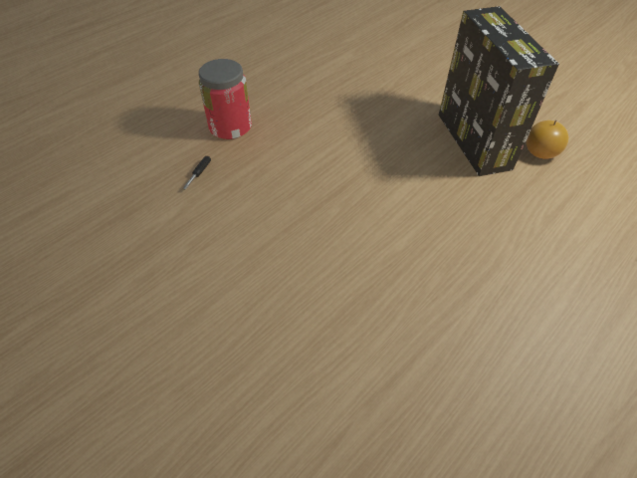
**Question:** what is distance of the jar @ column 225, row 98 to the camera
A: 77.2 cm
B: 9.2 cm
C: 37.9 cm
D: 18.6 cm
**Answer:** A: 77.2 cm

**Question:** How far off is the screwdriver @ column 198, row 169 from whoever took this picture?
A: 77.7 cm
B: 167.8 cm
**Answer:** A: 77.7 cm

**Question:** If I'm looking through this camera, how far away is the box @ column 494, row 89?
A: 315.9 cm
B: 114.9 cm
C: 190.5 cm
D: 69.3 cm
**Answer:** D: 69.3 cm

**Question:** Along the viewing direction, how far away is point column 213, row 86?
A: 36.2 cm
B: 75.8 cm
**Answer:** B: 75.8 cm

**Question:** What is the true 3D distance from the screwdriver @ column 198, row 169 to the box @ column 494, row 89?
A: 100.6 cm
B: 47.4 cm
**Answer:** B: 47.4 cm

**Question:** How far off is point column 460, row 133 from whoever took this picture?
A: 54.1 cm
B: 81.8 cm
C: 23.6 cm
D: 35.7 cm
**Answer:** B: 81.8 cm

**Question:** Is point column 528, row 108 at a shallower depth than point column 53, row 460?
A: Yes
B: No
**Answer:** B: No

**Question:** The jar @ column 225, row 98 from point column 233, row 97, distance (centimeters)?
**Answer:** 1.3 cm.

